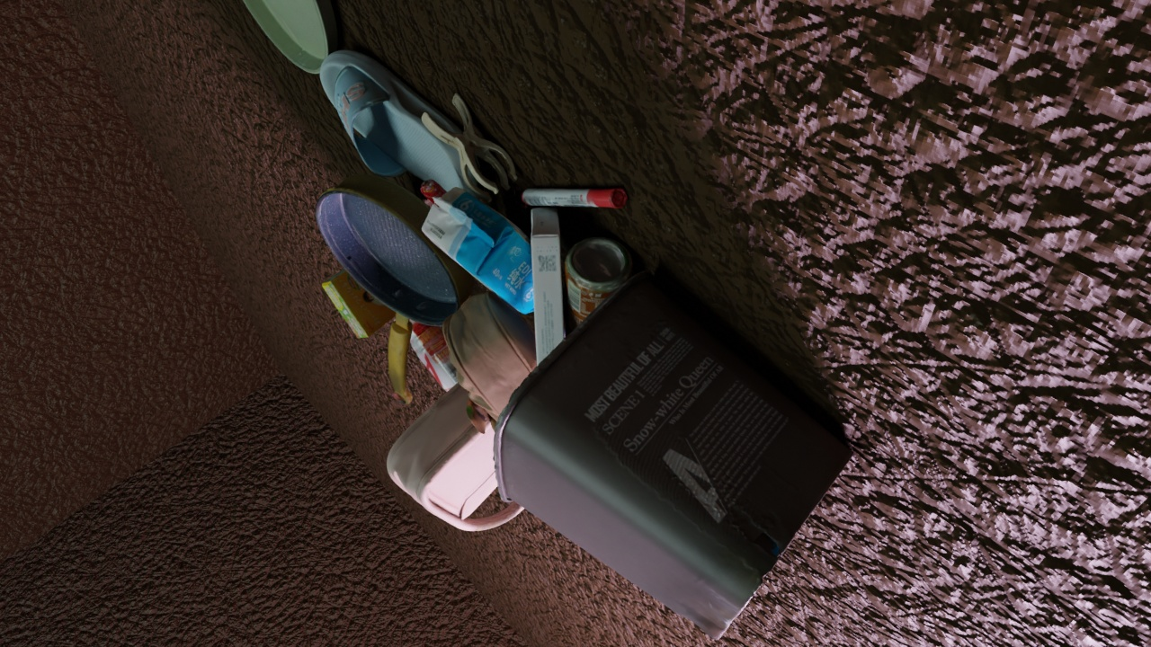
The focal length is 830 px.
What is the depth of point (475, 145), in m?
0.745
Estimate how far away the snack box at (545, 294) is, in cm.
74.6
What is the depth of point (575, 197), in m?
0.697
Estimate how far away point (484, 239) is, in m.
0.771
